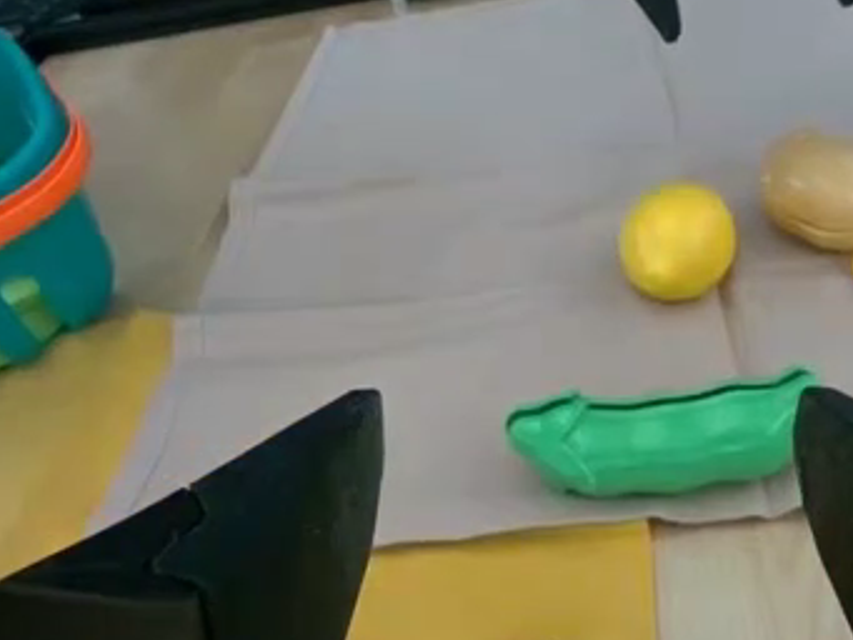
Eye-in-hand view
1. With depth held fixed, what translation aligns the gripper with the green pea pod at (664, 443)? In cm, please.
Right 3.5 cm, then down 6.7 cm.
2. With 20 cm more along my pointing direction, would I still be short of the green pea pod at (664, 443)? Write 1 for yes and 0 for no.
0
